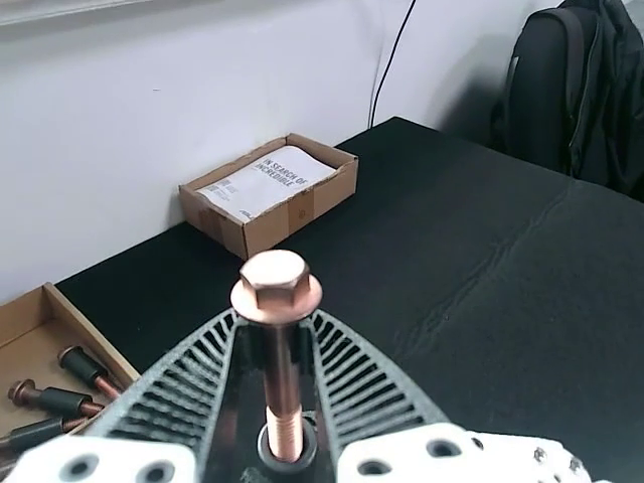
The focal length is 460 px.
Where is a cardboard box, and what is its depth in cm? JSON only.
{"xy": [247, 238], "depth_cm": 44.0}
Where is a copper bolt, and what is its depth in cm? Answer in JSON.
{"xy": [278, 292], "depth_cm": 11.2}
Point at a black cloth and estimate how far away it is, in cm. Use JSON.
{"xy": [488, 269], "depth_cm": 48.3}
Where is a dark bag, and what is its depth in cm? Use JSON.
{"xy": [569, 115], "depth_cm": 84.2}
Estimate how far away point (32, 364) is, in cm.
37.0
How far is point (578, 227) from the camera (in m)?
0.547
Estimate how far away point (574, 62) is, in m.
0.822
